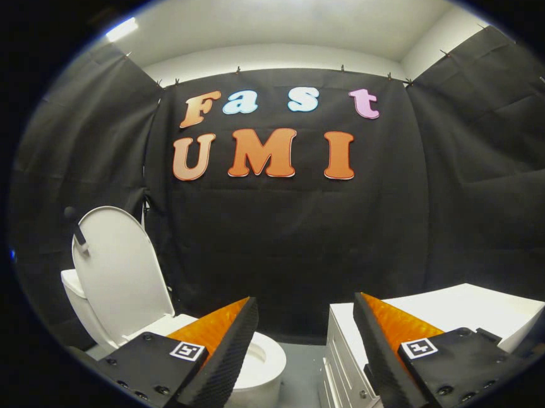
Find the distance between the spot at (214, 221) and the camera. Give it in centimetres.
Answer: 121.7cm
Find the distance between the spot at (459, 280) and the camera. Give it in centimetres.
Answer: 67.5cm
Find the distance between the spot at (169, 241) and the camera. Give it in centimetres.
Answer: 138.3cm
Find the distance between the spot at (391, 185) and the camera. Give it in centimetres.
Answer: 100.9cm
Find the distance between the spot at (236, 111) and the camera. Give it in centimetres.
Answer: 124.0cm
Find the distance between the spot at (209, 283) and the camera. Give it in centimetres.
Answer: 125.6cm
